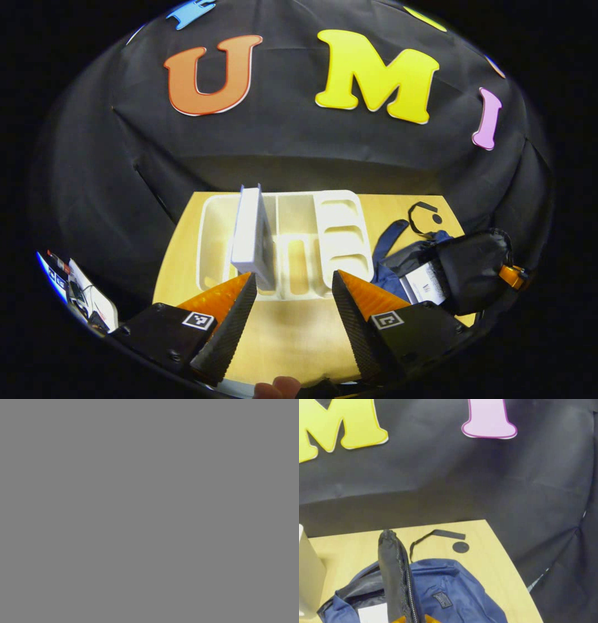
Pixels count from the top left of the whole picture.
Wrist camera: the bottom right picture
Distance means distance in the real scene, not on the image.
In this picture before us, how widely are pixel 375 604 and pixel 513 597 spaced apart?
36.9cm

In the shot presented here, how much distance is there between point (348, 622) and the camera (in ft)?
1.02

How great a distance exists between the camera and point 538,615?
0.39m

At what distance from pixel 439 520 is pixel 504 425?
468 mm

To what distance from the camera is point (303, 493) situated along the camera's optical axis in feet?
1.83

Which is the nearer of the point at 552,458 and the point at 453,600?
the point at 453,600

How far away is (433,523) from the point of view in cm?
73.7

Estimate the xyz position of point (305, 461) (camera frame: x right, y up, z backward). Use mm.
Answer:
(-482, 241, -509)

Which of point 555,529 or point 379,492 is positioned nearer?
point 379,492

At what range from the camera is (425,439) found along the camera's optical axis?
1.775 feet

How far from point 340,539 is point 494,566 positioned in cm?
59.7

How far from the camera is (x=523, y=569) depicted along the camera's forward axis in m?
0.86

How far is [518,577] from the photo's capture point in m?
0.51

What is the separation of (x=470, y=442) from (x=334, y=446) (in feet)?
1.42

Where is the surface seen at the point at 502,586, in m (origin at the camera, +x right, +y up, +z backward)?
(0.163, -0.231, -0.480)

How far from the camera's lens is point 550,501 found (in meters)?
0.68

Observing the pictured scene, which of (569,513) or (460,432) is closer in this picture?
(460,432)
